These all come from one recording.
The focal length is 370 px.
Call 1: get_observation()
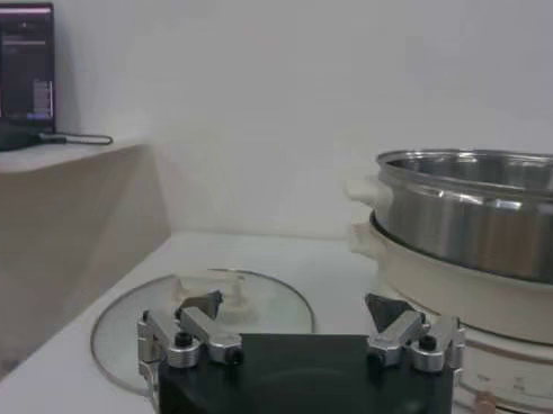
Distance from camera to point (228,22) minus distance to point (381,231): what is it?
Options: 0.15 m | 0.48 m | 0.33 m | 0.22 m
0.33 m
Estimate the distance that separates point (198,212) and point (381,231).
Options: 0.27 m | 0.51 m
0.51 m
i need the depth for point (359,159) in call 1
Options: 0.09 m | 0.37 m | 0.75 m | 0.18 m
0.75 m
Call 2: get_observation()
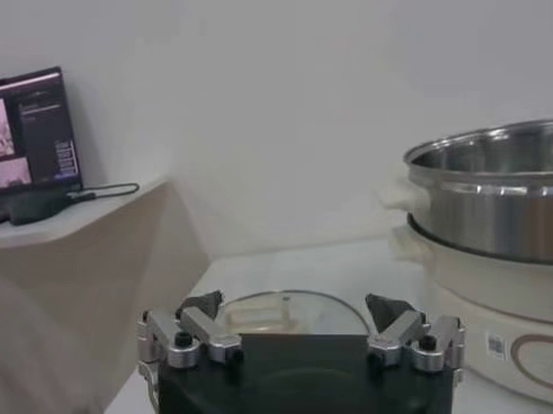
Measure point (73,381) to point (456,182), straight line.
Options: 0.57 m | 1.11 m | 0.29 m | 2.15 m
1.11 m
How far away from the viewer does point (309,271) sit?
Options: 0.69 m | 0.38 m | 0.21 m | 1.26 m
0.69 m
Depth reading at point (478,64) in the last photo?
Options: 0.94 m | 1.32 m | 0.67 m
0.67 m
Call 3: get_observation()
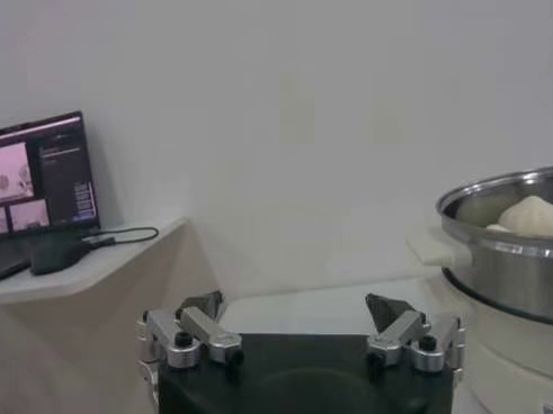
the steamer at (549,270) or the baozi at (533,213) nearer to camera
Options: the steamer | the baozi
the steamer
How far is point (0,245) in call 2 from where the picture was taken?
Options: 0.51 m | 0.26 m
0.51 m
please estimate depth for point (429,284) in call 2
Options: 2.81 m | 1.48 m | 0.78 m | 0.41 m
0.41 m
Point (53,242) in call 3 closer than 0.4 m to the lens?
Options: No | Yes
No
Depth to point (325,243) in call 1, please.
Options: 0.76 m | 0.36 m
0.76 m
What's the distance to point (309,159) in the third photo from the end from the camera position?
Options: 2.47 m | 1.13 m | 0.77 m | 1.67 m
0.77 m
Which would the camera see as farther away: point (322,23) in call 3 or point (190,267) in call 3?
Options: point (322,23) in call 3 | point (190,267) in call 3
point (190,267) in call 3
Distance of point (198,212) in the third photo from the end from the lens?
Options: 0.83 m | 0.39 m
0.83 m
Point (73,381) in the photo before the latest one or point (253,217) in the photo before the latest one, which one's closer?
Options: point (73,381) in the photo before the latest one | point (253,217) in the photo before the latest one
point (253,217) in the photo before the latest one
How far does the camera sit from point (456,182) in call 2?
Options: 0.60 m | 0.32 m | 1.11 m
0.32 m
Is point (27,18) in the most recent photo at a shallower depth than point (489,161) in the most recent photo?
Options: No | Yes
No
